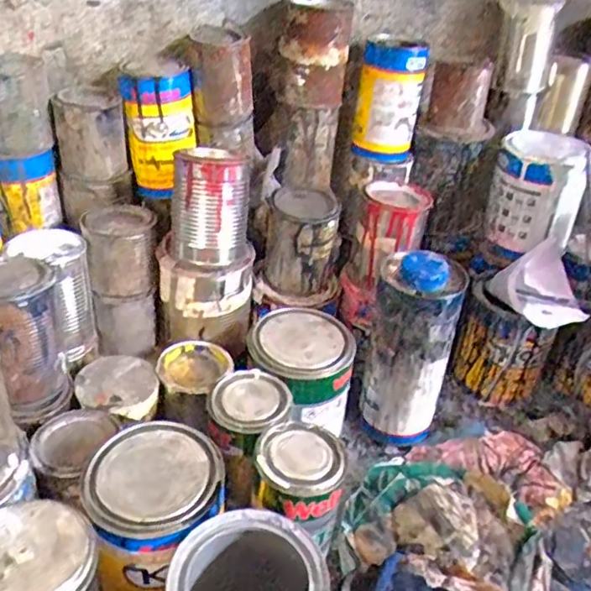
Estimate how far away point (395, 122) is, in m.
0.682
